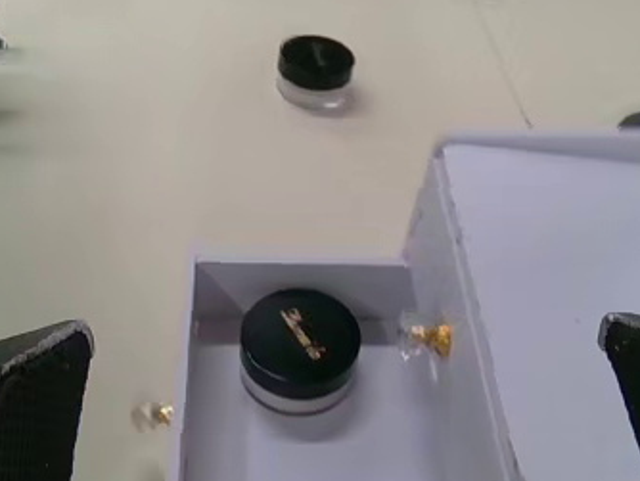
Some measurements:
The real width of the black-lidded compact @ (301, 338) is roughly 4.9 centimeters.
